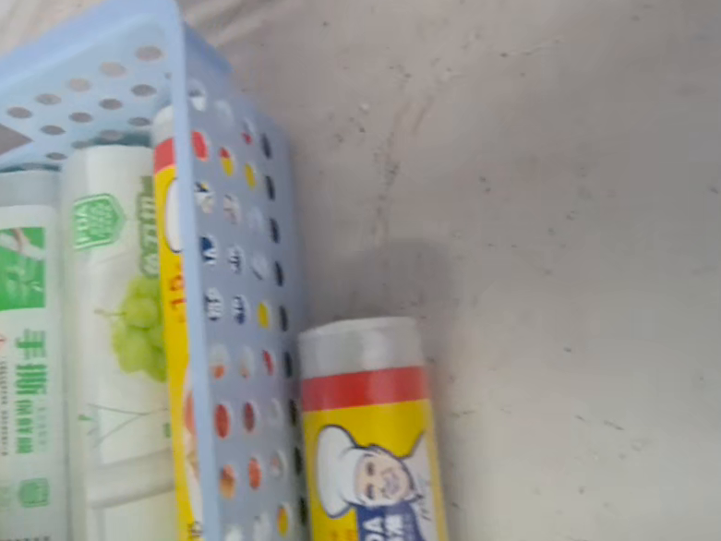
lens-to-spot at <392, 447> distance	0.180 m.
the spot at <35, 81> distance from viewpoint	0.201 m.
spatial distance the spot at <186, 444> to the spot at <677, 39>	0.187 m.
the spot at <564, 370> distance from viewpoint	0.201 m.
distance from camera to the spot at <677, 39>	0.204 m.
